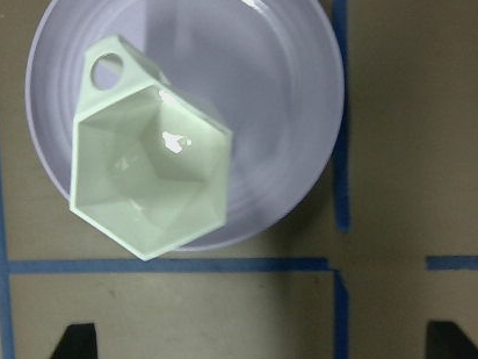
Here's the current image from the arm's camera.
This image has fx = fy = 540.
Find the offset of the plate near (238, 33) from the fingertip point, expressed in the gripper frame. Answer in cm. Left 0.2 centimetres, up 10.2 centimetres, forward 19.8 centimetres.
